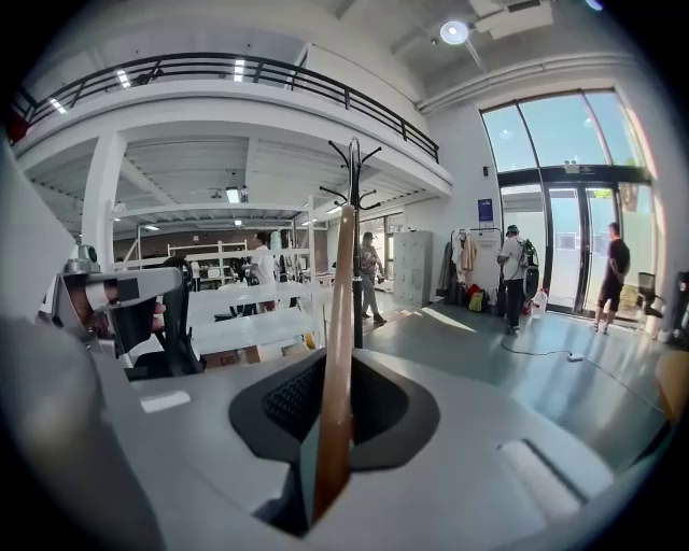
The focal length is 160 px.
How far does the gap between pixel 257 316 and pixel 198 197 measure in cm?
306.0

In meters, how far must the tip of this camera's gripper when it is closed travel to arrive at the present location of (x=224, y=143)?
2.633

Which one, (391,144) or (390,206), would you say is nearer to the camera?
(391,144)

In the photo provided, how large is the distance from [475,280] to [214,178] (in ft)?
17.648

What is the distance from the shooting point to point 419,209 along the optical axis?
364.7 centimetres

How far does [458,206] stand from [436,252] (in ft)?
3.730

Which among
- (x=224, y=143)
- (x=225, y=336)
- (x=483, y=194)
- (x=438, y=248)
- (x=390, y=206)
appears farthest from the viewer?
(x=390, y=206)

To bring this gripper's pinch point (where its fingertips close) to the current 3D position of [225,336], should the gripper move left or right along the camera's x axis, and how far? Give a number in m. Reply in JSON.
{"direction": "left", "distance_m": 1.115}

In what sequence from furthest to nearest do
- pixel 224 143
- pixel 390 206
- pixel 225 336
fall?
1. pixel 390 206
2. pixel 224 143
3. pixel 225 336

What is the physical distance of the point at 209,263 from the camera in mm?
4765

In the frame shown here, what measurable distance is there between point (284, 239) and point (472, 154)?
12.942 feet

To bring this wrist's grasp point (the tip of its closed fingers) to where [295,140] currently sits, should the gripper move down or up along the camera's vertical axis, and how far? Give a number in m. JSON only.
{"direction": "up", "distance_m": 1.443}

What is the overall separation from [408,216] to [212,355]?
15.055ft

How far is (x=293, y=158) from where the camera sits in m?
2.107

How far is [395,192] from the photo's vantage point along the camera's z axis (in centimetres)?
367.9

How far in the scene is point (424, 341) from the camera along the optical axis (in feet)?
5.950

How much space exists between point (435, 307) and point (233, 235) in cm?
633.2

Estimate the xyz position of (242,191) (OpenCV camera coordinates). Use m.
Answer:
(-0.927, -0.738, 1.266)

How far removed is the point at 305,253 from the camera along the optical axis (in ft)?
5.093

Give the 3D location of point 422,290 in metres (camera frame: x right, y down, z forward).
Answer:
(1.784, 0.428, 3.440)

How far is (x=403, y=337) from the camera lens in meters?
1.987

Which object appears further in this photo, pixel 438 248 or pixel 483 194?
pixel 438 248

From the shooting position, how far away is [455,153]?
2.645m

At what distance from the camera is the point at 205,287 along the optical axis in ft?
15.290

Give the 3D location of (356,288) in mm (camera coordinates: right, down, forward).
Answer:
(73, 97, 875)

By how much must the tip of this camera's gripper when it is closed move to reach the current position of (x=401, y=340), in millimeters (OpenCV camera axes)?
(738, 833, 1802)

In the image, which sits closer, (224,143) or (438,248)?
(224,143)
